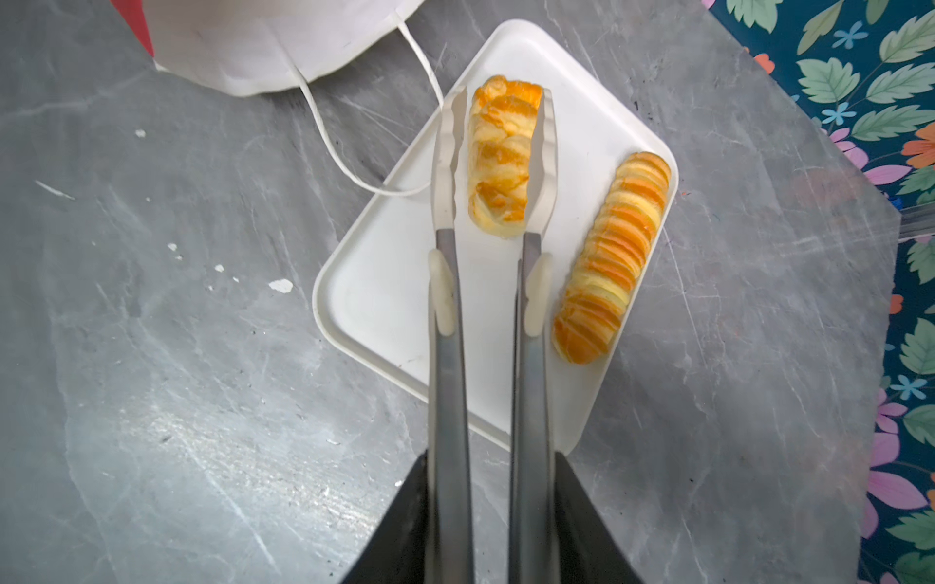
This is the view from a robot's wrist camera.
From the camera's view, which way, left or right, would the long ridged orange loaf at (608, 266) need to slide to meet the gripper?
Options: right | left
left
If you faced the camera, which of your ears, left or right, would be farther from the long ridged orange loaf?
Options: right | left
right
